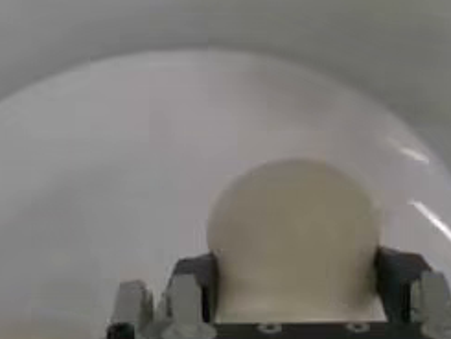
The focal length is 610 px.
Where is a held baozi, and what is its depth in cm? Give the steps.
Position in the image: (291, 234)
Edges: (208, 240), (380, 240)
Size in pixels = 380 - 208 = 172 px
True size ≈ 6.5 cm
Depth = focal length × true size / size in pixels = 610 × 6.5 / 172 = 23.1 cm
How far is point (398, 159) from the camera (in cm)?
27.6
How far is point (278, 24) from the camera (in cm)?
28.4
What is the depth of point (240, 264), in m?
0.224
